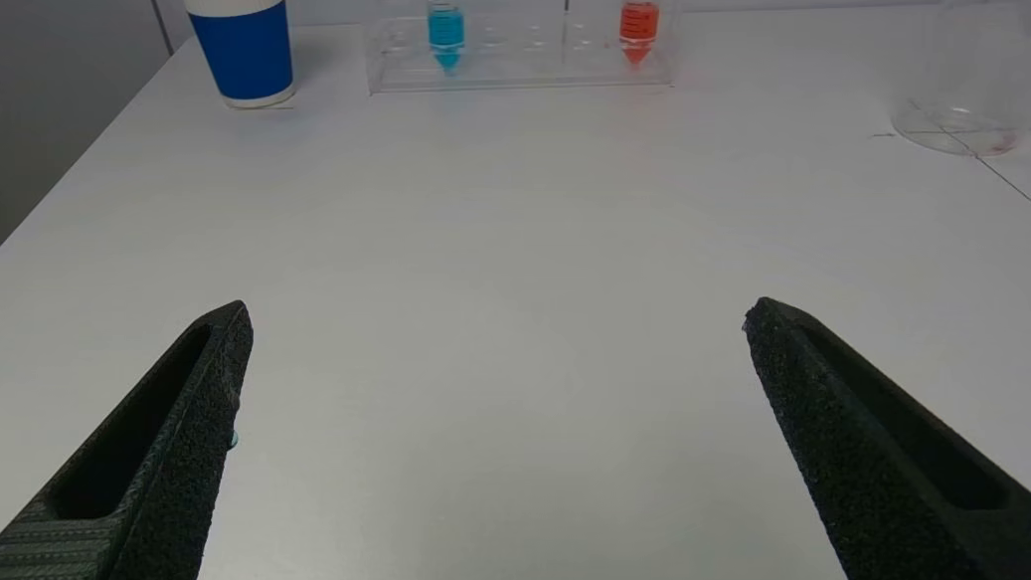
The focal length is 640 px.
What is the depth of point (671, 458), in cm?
24.9
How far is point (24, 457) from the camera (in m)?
0.266
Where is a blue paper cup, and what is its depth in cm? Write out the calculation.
Location: (246, 57)
Opposite edges: (202, 47), (288, 40)
Span in pixels = √((288 − 202)² + (47 − 40)²) = 86 px
Actual span ≈ 6.3 cm
Depth = focal length × actual span / span in pixels = 640 × 6.3 / 86 = 46.9 cm
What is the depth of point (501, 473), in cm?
24.8
